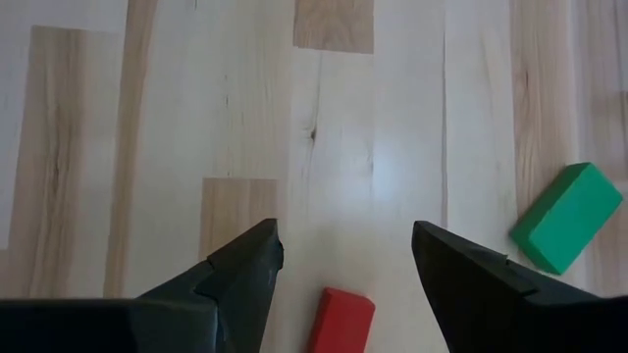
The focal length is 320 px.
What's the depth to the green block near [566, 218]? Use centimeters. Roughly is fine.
17

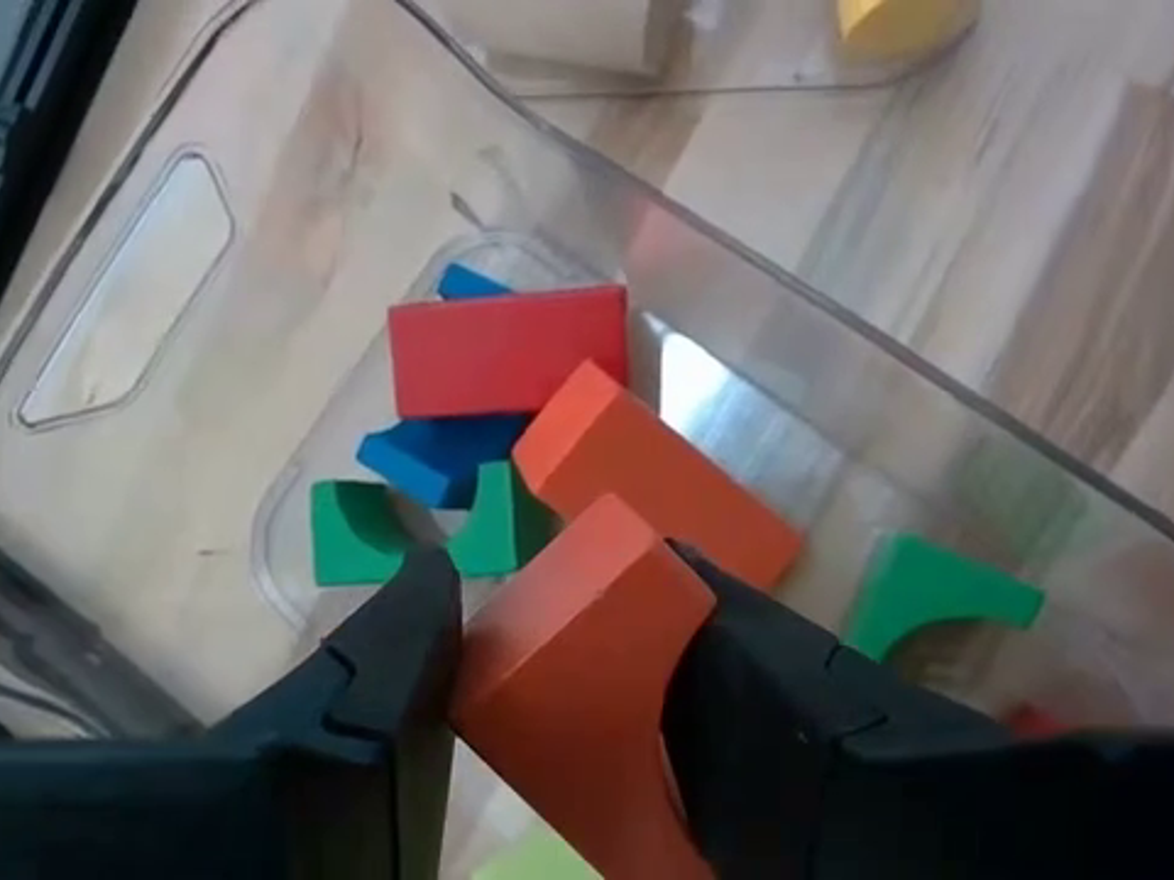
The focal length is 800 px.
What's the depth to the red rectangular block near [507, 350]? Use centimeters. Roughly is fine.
20

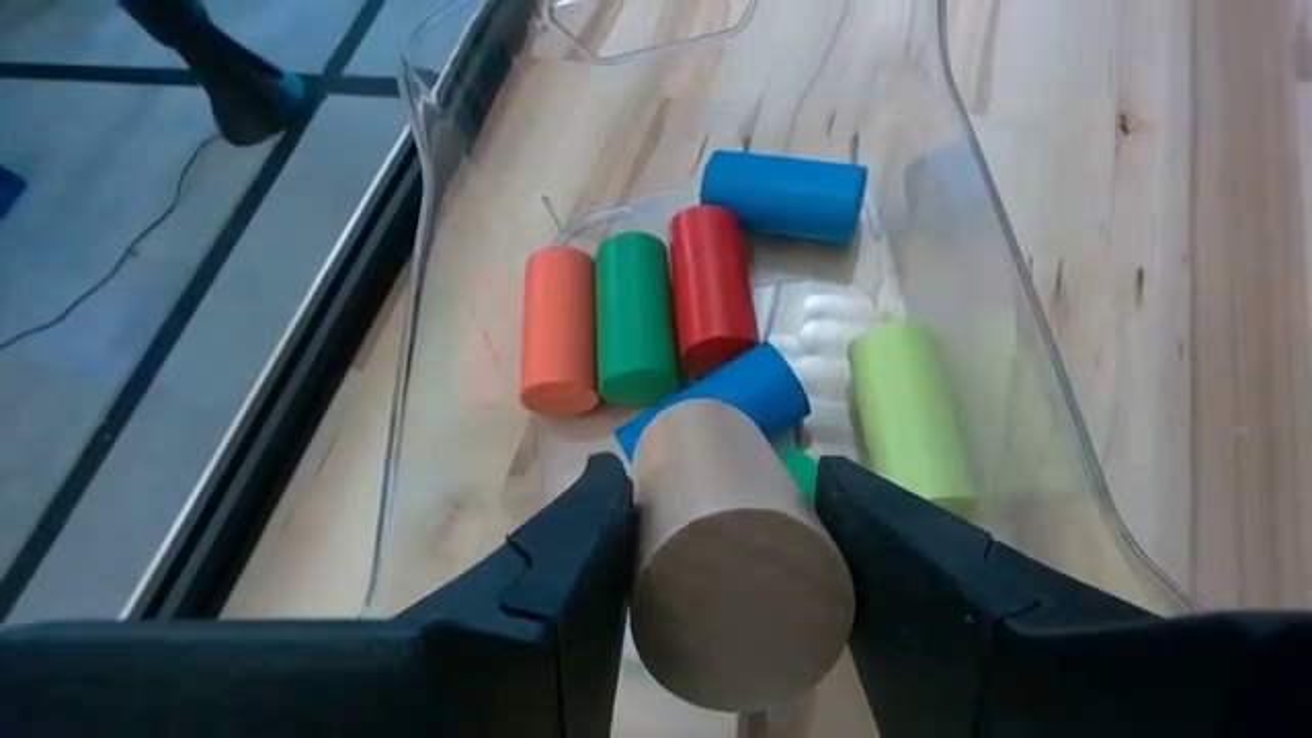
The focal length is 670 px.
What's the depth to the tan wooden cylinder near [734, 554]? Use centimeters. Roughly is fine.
8

